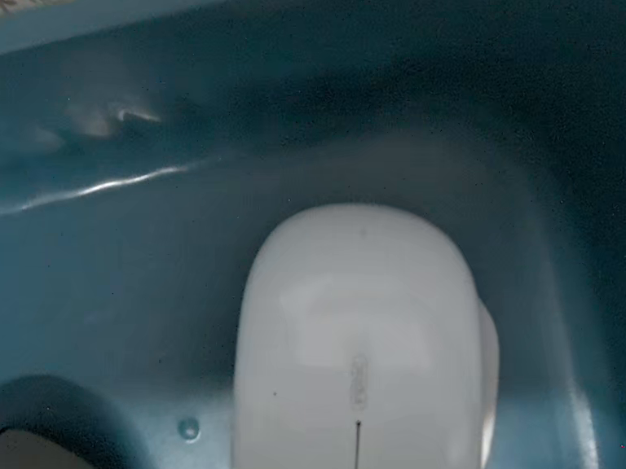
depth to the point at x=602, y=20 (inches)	4
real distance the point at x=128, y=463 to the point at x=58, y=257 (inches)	2
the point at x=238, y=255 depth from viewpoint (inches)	6
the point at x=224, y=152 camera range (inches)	6
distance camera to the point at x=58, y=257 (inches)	6
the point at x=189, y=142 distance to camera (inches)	6
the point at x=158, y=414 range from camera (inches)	6
